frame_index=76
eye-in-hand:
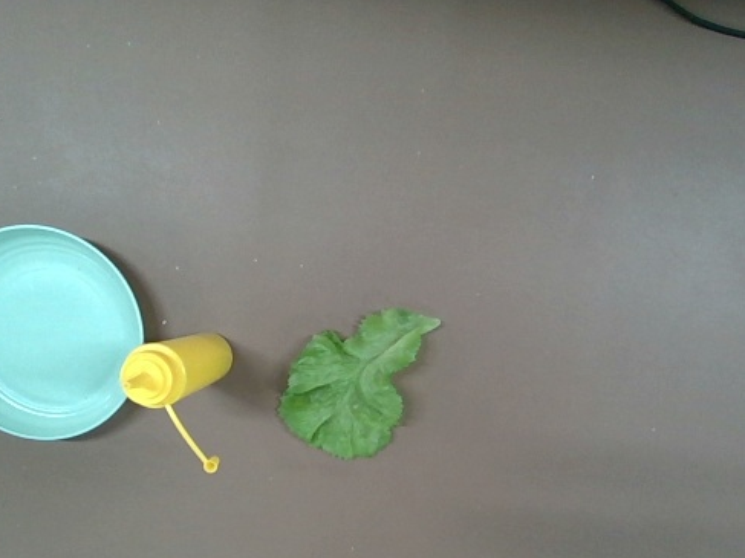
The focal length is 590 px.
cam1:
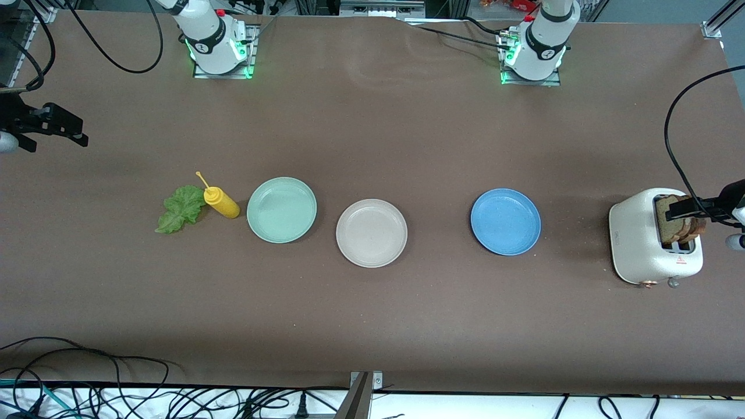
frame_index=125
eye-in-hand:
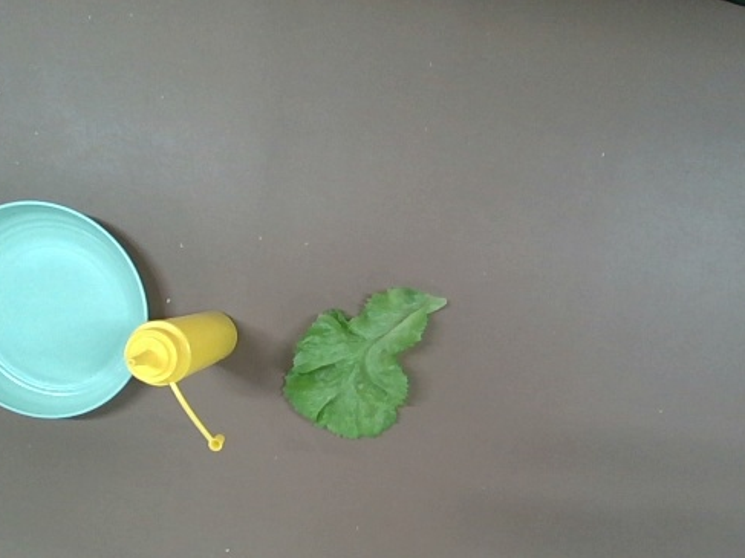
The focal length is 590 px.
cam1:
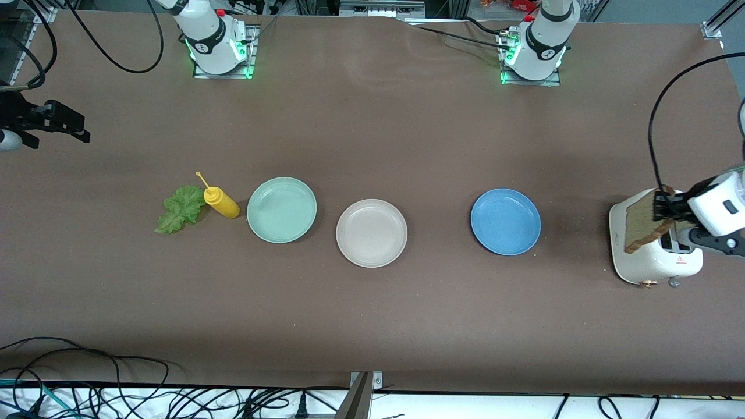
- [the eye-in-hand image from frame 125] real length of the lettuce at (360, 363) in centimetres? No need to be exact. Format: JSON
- {"value_cm": 14}
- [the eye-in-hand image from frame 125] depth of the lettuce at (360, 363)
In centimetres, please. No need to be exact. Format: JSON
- {"value_cm": 55}
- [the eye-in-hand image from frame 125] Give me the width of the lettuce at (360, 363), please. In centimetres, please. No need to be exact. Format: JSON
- {"value_cm": 10}
